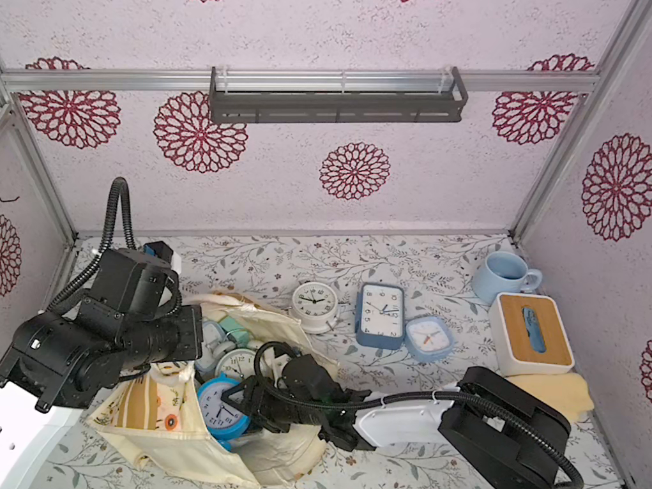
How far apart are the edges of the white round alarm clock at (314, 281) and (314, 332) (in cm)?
11.8
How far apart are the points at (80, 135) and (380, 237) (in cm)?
76.0
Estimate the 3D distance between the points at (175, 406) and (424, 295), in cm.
66.6
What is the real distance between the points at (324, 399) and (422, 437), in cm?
16.2
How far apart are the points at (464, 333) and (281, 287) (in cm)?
42.1
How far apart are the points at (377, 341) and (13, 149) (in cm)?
89.1
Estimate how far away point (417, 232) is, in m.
1.258
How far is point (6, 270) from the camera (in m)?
1.002
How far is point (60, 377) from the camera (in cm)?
39.2
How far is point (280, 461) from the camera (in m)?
0.821
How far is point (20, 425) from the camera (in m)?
0.386
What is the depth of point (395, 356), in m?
1.010
